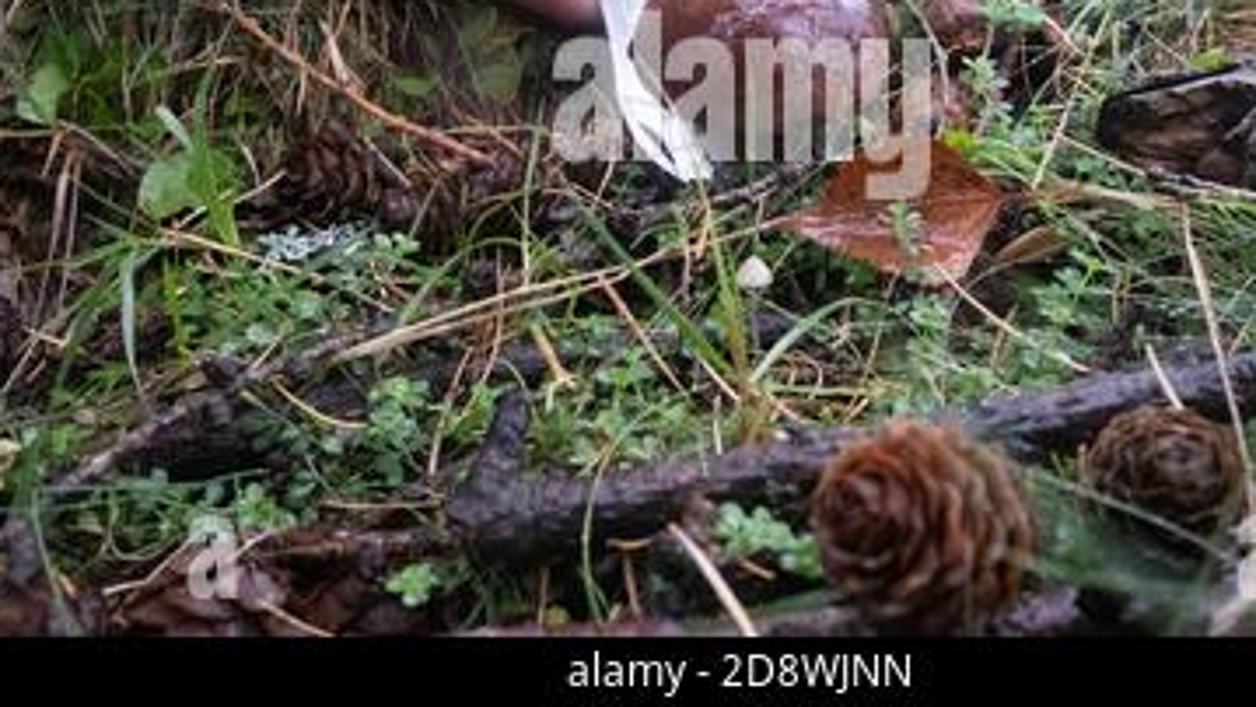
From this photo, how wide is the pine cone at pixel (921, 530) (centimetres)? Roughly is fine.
4 cm
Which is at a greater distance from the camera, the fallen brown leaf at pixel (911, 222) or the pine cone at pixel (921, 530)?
the fallen brown leaf
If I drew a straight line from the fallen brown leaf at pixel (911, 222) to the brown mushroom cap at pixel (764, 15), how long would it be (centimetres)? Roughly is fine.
6 cm
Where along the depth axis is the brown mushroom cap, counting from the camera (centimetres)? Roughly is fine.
50 cm
